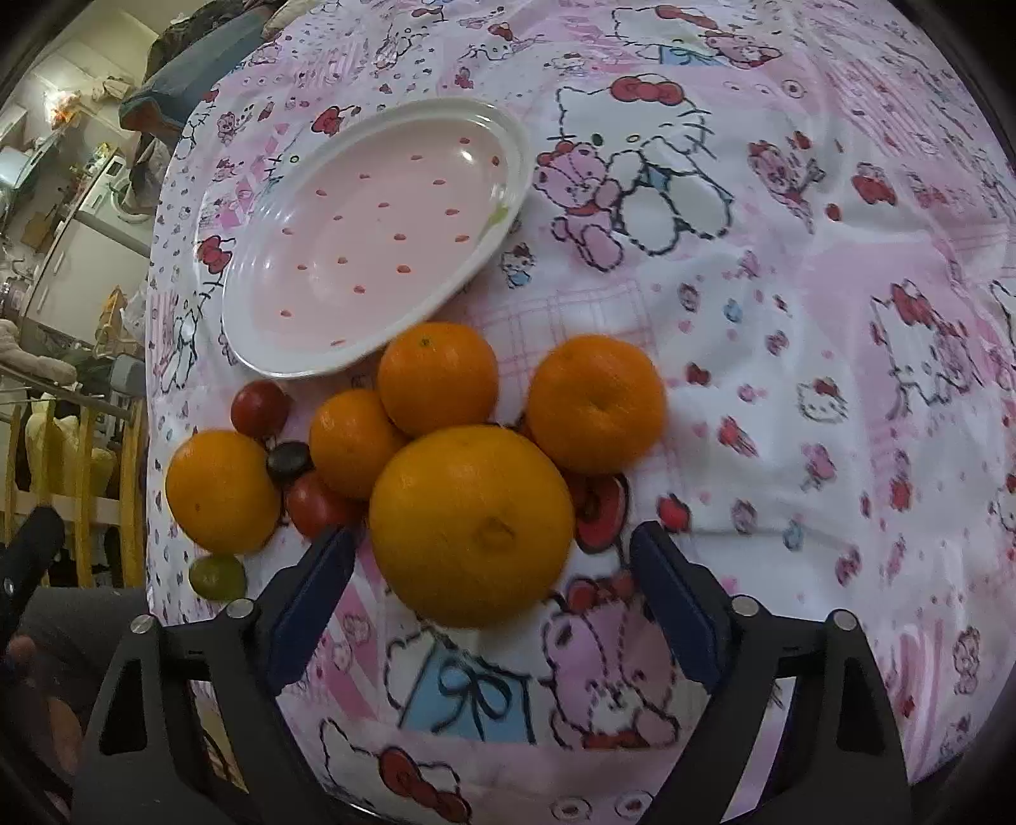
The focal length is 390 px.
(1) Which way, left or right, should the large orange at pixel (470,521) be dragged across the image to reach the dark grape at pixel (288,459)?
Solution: left
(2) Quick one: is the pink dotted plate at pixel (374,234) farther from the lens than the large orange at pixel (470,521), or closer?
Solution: farther
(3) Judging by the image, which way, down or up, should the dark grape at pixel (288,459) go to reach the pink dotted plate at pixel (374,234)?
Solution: up
